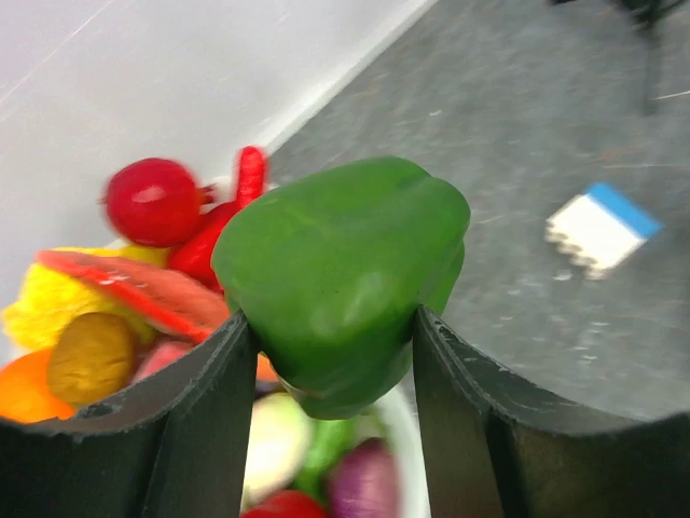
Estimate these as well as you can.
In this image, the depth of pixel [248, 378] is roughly 12 cm.
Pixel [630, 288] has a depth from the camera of 41 cm.
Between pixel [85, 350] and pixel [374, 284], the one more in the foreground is pixel [374, 284].
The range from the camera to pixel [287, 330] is 12 cm.
